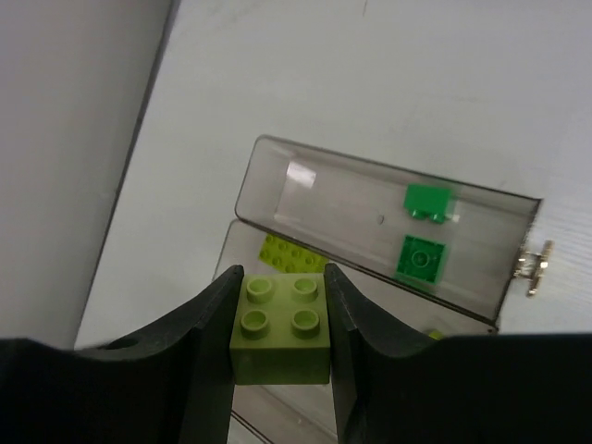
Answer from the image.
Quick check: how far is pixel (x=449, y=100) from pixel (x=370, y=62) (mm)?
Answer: ~86 mm.
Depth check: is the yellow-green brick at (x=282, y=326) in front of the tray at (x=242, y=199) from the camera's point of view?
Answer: Yes.
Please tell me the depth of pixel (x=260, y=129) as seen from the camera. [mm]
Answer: ~403 mm.
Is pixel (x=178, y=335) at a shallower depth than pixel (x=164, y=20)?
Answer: Yes.
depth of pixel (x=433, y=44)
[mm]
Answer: ~312 mm.
